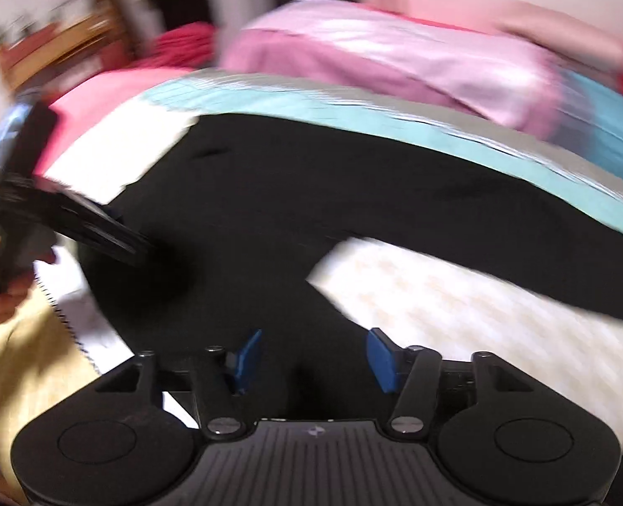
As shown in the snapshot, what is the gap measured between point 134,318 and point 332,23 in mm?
1069

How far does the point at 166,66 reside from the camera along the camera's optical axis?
1582 millimetres

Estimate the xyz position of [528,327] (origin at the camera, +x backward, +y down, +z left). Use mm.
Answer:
(-203, 59, -174)

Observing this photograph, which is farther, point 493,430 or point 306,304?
point 306,304

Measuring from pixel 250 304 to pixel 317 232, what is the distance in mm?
96

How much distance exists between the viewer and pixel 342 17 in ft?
2.936

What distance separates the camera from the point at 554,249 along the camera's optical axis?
0.235 meters

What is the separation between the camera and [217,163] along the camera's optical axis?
1.226ft

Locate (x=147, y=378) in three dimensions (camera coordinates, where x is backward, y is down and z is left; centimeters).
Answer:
(-7.2, 3.4, 4.5)

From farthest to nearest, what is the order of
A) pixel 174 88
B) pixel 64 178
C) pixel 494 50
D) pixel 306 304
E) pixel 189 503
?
pixel 494 50, pixel 174 88, pixel 64 178, pixel 306 304, pixel 189 503

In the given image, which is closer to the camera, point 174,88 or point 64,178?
point 64,178

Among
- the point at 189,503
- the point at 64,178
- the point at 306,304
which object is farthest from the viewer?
the point at 64,178

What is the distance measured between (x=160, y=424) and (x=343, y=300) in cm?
20.4

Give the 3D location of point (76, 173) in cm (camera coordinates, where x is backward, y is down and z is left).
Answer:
(-41.7, -14.0, 40.8)

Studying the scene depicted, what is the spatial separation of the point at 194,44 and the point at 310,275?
7.005ft

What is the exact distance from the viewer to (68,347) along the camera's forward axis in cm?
22.0

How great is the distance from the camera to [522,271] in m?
0.235

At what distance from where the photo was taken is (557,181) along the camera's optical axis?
0.286 meters

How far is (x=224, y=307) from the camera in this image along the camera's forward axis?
9.52 inches

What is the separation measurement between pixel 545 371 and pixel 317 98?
447 millimetres

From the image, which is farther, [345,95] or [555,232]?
[345,95]

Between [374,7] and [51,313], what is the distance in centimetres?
161.6

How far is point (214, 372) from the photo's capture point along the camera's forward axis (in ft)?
0.266
